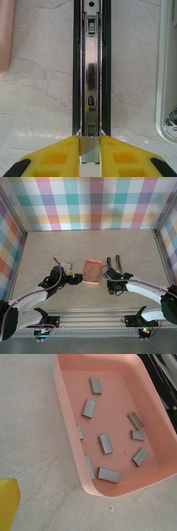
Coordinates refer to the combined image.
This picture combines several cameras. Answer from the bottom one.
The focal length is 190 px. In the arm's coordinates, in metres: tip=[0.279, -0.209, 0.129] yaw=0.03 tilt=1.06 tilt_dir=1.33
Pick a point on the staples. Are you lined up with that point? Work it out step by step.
Staples: pixel (105, 443)
Spot straight below the gripper: (52, 508)
Error right in the picture ≈ 0.054 m
Error up in the picture ≈ 0.074 m
Picture right, in the arm's axes = (cos(yaw), sin(yaw)) = (cos(0.03), sin(0.03)) = (1.000, 0.030)
Picture up, in the arm's axes = (-sin(yaw), cos(yaw)) = (-0.030, 1.000)
Move = error right × picture right + error up × picture up = 0.054 × (1.000, 0.030) + 0.074 × (-0.030, 1.000) = (0.052, 0.076) m
New position = tip + move = (0.279, -0.209) + (0.052, 0.076) = (0.331, -0.133) m
Length of the move = √(0.052² + 0.076²) = 0.092 m
Lined up (within 0.02 m)? 0.092 ≥ 0.02, so no
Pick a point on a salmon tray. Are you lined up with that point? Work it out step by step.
Salmon tray: pixel (67, 406)
Spot straight below the gripper: (52, 508)
Error right in the picture ≈ -0.005 m (measured parallel to the ground, though from here the point appears right of the landing spot)
Error up in the picture ≈ 0.093 m
Picture right, in the arm's axes = (cos(yaw), sin(yaw)) = (cos(0.03), sin(0.03)) = (1.000, 0.030)
Picture up, in the arm's axes = (-sin(yaw), cos(yaw)) = (-0.030, 1.000)
Move = error right × picture right + error up × picture up = -0.005 × (1.000, 0.030) + 0.093 × (-0.030, 1.000) = (-0.008, 0.093) m
New position = tip + move = (0.279, -0.209) + (-0.008, 0.093) = (0.271, -0.116) m
Length of the move = √((-0.008)² + 0.093²) = 0.093 m
Lined up (within 0.02 m)? 0.093 ≥ 0.02, so no
